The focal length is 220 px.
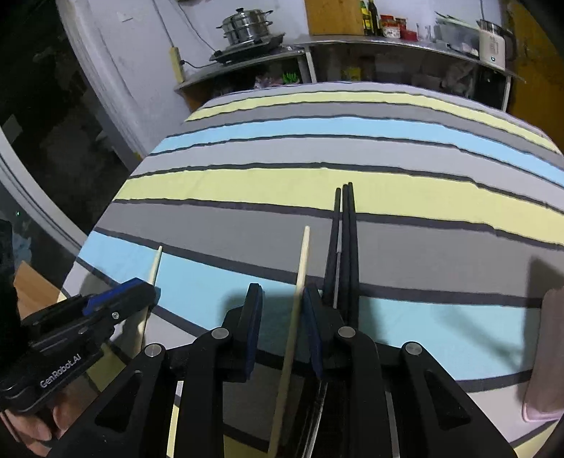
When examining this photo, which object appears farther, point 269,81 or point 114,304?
point 269,81

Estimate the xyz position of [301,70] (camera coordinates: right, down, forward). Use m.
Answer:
(0.078, -0.625, 0.714)

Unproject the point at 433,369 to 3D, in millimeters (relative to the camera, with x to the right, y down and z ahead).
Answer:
(51, 46, 50)

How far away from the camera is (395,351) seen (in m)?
0.07

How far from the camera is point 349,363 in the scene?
6.3 centimetres

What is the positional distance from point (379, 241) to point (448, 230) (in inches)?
1.86

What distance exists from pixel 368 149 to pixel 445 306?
13.1cm

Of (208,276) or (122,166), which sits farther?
(122,166)

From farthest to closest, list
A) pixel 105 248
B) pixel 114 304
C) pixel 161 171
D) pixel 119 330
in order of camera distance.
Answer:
1. pixel 161 171
2. pixel 105 248
3. pixel 119 330
4. pixel 114 304

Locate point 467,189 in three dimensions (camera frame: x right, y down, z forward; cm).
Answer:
(13.4, -3.0, 11.8)

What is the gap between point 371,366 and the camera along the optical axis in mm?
57

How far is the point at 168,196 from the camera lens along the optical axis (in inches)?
7.69

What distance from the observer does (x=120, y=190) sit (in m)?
0.24

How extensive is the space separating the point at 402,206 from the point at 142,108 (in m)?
1.09

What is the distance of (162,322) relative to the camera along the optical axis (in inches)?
4.68

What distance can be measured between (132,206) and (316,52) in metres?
0.89

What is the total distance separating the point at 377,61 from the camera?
790 millimetres

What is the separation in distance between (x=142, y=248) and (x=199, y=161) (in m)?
0.11

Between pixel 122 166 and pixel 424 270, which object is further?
pixel 122 166

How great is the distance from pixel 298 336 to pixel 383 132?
0.18 meters

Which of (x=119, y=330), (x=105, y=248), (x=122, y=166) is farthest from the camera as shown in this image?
(x=122, y=166)

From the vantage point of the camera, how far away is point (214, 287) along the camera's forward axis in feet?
0.41

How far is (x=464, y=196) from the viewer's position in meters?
0.12
